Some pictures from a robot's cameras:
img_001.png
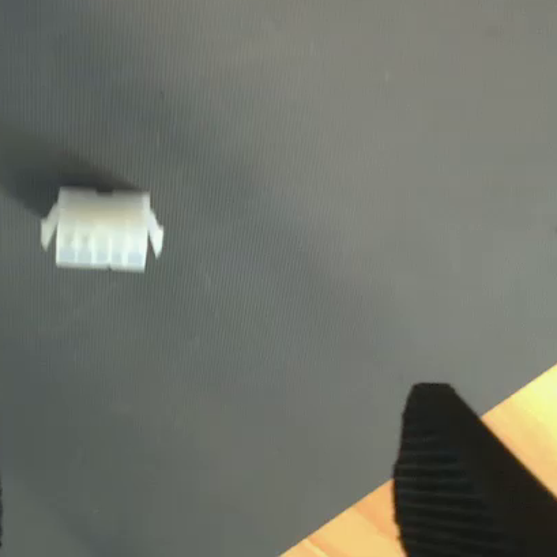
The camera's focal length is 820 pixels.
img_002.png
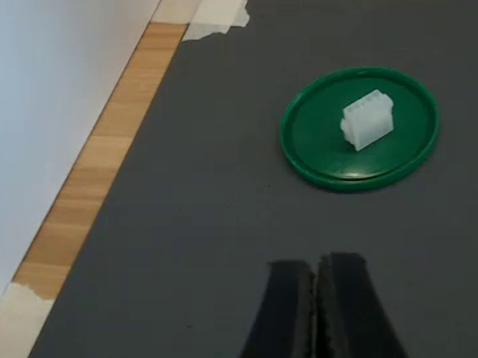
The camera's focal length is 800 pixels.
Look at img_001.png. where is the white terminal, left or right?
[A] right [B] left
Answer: [B] left
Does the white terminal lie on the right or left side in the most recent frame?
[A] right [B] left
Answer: [A] right
